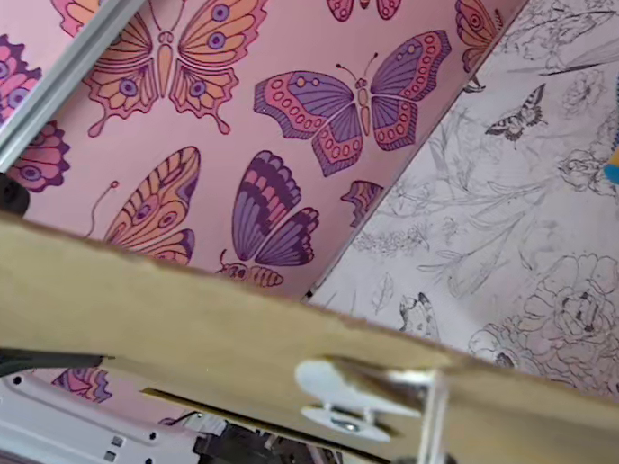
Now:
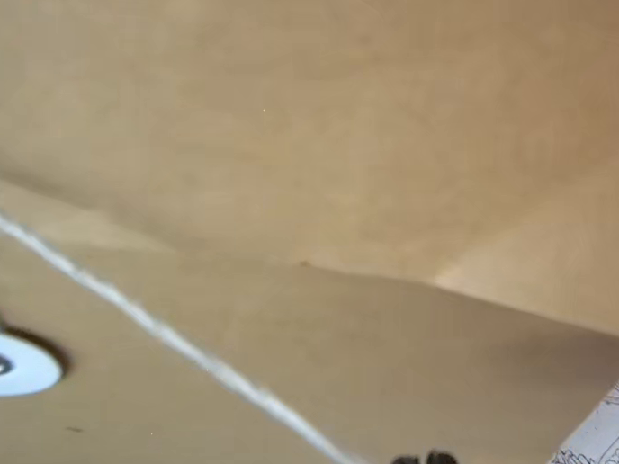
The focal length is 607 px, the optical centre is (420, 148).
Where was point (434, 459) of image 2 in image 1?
moved
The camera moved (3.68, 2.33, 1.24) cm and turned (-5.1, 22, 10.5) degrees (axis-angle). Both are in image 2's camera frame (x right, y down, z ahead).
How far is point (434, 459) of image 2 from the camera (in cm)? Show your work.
Same point in image 1: it moved, so can't triangulate
Depth by eye: about 9.0 cm
